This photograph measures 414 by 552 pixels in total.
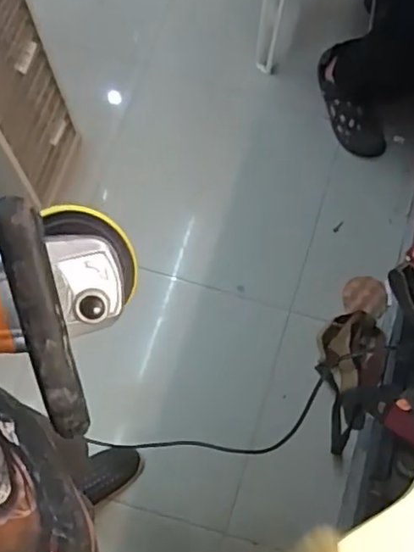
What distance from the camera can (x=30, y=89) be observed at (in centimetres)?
152.0

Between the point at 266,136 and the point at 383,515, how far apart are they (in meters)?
1.66

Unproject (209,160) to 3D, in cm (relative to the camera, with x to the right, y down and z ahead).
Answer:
(2.2, -38.6, 229.6)

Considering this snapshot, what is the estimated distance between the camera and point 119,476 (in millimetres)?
1354

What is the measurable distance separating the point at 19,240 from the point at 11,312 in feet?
0.28

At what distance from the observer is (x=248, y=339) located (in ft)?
5.25

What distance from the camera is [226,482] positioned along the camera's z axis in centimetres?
135.2

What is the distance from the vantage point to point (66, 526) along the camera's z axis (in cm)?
37.3

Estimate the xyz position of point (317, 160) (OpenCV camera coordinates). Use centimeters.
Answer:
(35.8, -33.6, 194.3)

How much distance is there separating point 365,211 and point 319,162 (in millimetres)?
265

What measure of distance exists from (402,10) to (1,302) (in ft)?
4.15

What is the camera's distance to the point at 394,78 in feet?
5.21

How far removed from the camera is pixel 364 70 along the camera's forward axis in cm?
165.0

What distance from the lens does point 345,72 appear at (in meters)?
1.72

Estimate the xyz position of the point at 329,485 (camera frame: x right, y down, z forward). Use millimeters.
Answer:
(294, 502, 1300)

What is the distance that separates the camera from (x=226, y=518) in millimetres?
1329
